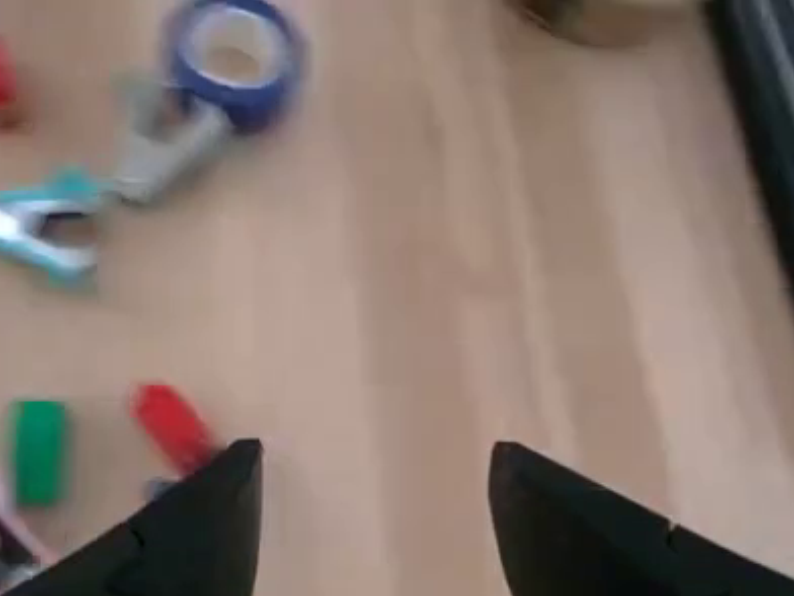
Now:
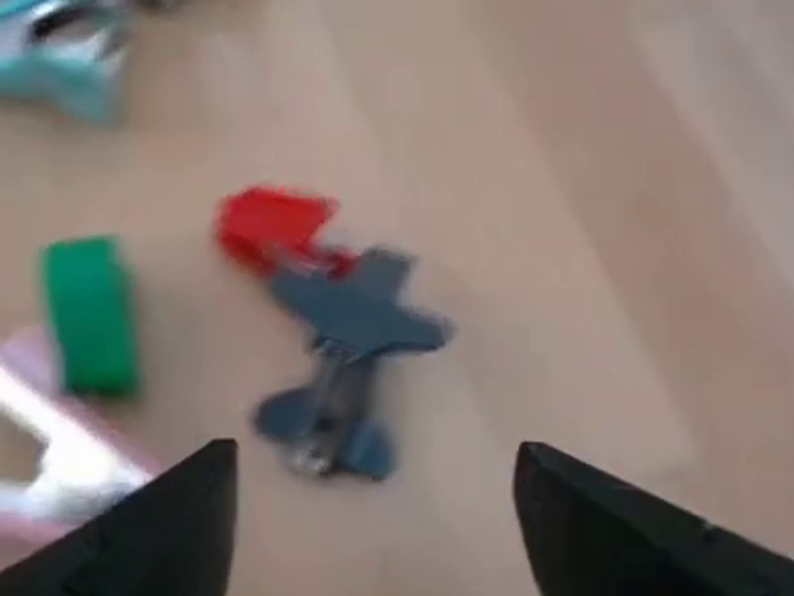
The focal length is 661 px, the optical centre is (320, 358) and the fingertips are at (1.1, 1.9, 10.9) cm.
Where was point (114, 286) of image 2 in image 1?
[58, 443]
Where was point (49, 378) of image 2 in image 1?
[5, 493]
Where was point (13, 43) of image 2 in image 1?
[23, 226]
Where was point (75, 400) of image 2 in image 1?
[20, 511]
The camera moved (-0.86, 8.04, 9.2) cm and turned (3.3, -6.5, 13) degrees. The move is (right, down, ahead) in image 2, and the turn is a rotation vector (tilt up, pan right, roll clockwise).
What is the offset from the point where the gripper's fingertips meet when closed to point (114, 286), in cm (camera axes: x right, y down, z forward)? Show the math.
Same point in image 1: (58, 443)
Lens distortion: small
Corrected for the turn = (58, 443) rotated by (-3.3, 6.5, -13) degrees = (167, 525)
Disparity in y = 525 - 286 = 239 px
Pixels from centre = 525 - 358 = 167 px
Depth = (focal length * move down - pixels from centre * move ahead) / disparity = (661 * 8.04 - 167 * 9.2) / 239 = (5314.44 - 1536.4) / 239 = 3778.04 / 239 = 15.8 cm
Right of the camera = (x - centre x) * depth / focal length = (114 - 320) * 15.8 / 661 = -4.9 cm
Down from the camera = (y - centre y) * depth / focal length = (286 - 358) * 15.8 / 661 = -1.7 cm
From the fingertips = (right, down, depth) - fingertips = (-4.9, -1.7, 15.8) - (1.1, 1.9, 10.9) = (-6.0, -3.6, 4.9) cm
Between the fingers? no
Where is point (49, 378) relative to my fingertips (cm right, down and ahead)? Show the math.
Same point in image 1: (5, 493)
Lens distortion: small
Corrected for the turn = (5, 493) rotated by (-3.3, 6.5, -13) degrees = (129, 584)
Disparity in y = 584 - 378 = 206 px
Pixels from centre = 584 - 358 = 226 px
Depth = (focal length * move down - pixels from centre * move ahead) / disparity = (661 * 8.04 - 226 * 9.2) / 206 = (5314.44 - 2079.2) / 206 = 3235.24 / 206 = 15.7 cm
Right of the camera = (x - centre x) * depth / focal length = (49 - 320) * 15.7 / 661 = -6.4 cm
Down from the camera = (y - centre y) * depth / focal length = (378 - 358) * 15.7 / 661 = 0.5 cm
From the fingertips = (right, down, depth) - fingertips = (-6.4, 0.5, 15.7) - (1.1, 1.9, 10.9) = (-7.5, -1.4, 4.8) cm
Between the fingers? no
